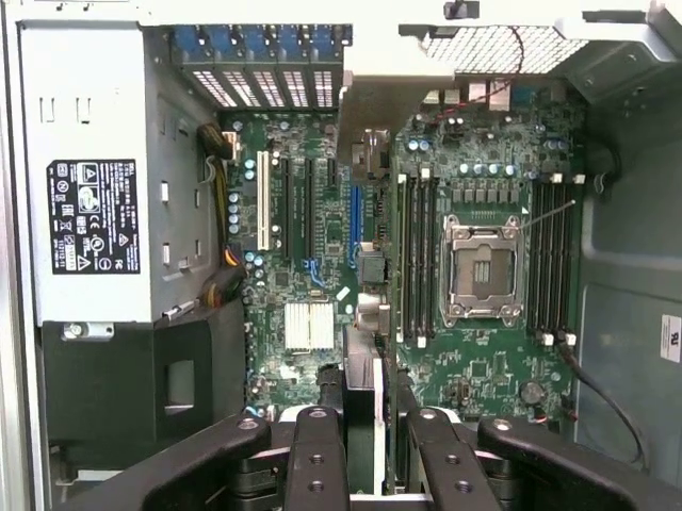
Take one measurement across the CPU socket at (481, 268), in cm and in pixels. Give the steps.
Physical size ≈ 8.4 cm
Edges: (481, 317), (482, 225)
Size in pixels = √((482 - 481)² + (317 - 225)²) = 92 px
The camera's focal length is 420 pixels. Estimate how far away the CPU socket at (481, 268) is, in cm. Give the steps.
Distance from the camera = focal length · physical size / size in pixels = 420 · 8.4 / 92 = 38.3 cm
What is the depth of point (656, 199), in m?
0.297
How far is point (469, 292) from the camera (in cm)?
38.3
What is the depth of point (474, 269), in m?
0.381
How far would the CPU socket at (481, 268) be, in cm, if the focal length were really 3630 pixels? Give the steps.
Distance from the camera = focal length · physical size / size in pixels = 3630 · 8.4 / 92 = 331.4 cm
